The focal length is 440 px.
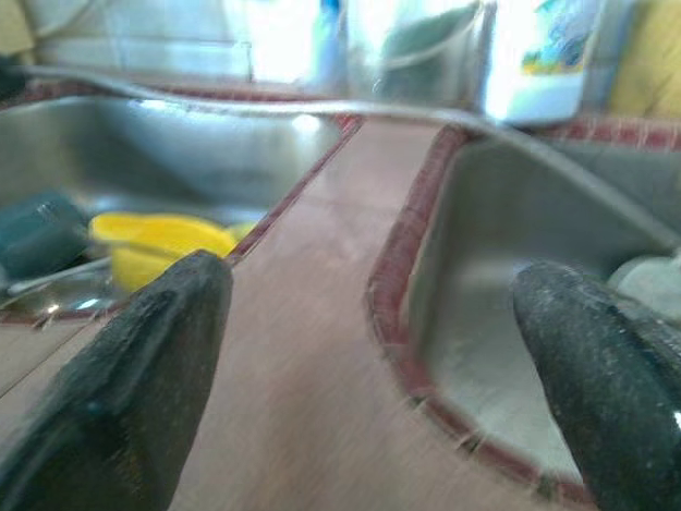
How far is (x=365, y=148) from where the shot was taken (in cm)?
32.7

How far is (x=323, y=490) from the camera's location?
0.12 meters

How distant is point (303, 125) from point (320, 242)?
0.24 meters

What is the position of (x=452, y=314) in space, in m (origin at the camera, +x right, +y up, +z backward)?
(0.100, -0.052, -0.390)

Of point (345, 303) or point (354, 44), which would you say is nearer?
point (345, 303)

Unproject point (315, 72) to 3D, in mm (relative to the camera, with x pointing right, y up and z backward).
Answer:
(-25, 179, -423)

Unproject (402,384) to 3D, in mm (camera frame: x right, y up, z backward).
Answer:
(21, -43, -147)

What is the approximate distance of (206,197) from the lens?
0.52m

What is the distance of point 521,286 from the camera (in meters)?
0.10

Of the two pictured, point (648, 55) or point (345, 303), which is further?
point (648, 55)

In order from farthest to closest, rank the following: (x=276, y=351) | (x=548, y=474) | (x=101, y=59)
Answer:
(x=101, y=59) > (x=276, y=351) > (x=548, y=474)

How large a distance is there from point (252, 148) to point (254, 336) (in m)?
0.34

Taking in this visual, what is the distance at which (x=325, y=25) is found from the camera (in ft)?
1.30

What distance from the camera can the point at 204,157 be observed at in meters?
0.49

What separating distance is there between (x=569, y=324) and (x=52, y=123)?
589 mm

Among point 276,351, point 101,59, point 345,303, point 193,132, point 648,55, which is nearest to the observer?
point 276,351

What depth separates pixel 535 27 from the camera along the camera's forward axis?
316 mm

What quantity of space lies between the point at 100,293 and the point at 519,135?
39.5 cm

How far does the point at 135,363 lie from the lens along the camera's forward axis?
6.1cm

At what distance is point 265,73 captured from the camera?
0.51m

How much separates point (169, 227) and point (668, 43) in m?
0.45

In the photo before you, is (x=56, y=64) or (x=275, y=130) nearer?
(x=275, y=130)
